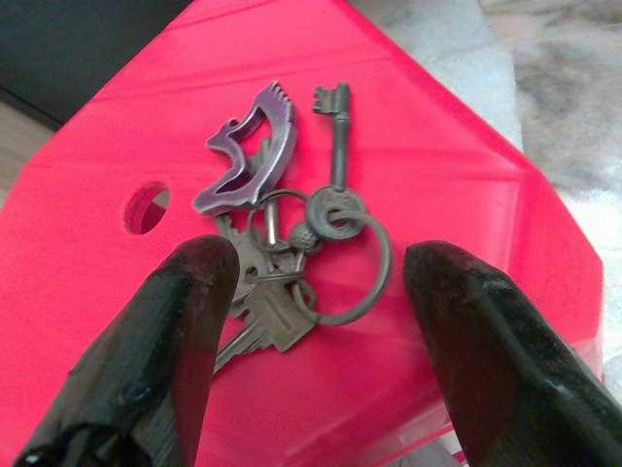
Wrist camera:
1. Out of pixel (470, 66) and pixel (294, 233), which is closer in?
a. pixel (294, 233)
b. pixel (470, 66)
a
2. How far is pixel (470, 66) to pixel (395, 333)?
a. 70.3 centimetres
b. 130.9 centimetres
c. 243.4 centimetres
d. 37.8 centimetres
a
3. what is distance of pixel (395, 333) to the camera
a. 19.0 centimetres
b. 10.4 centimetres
b
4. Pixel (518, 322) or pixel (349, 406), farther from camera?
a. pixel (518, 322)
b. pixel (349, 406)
b
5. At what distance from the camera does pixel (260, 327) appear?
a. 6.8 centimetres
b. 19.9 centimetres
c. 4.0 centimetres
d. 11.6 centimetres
d
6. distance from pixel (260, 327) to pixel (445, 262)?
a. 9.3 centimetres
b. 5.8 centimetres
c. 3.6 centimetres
b
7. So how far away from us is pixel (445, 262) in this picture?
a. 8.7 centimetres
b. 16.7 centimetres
a
